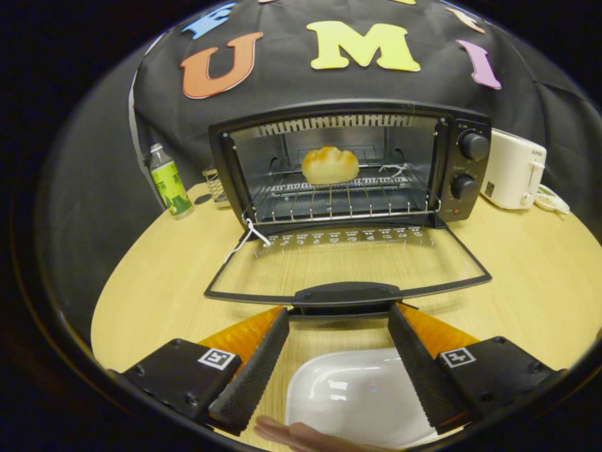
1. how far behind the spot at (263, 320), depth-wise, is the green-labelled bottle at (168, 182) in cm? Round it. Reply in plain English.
Just about 25 centimetres.
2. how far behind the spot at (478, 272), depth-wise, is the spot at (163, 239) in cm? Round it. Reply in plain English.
Just about 22 centimetres.
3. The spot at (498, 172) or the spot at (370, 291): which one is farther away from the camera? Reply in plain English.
the spot at (498, 172)
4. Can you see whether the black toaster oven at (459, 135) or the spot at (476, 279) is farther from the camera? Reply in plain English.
Looks like the black toaster oven at (459, 135).
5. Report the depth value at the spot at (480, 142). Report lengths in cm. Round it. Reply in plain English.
Maybe 14 centimetres.
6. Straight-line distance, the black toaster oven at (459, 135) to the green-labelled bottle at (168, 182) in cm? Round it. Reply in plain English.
Estimated: 51 centimetres.
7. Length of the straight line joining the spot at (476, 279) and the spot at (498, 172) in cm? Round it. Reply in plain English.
Roughly 26 centimetres in a straight line.
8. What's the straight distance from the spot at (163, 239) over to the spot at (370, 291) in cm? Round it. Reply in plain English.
About 43 centimetres, straight-line.
